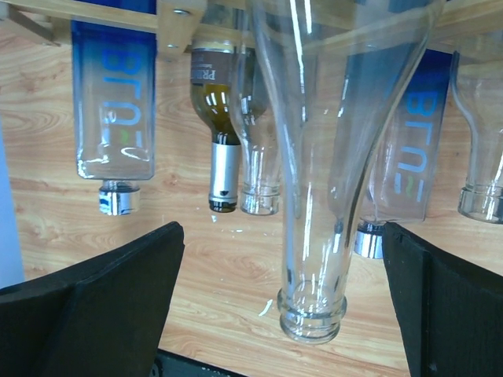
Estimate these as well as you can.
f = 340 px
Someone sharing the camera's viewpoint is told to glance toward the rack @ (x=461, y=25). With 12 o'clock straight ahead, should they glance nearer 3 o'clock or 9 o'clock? 3 o'clock
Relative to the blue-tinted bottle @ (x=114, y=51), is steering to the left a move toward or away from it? toward
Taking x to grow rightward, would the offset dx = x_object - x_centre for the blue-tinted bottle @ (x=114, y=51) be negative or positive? negative
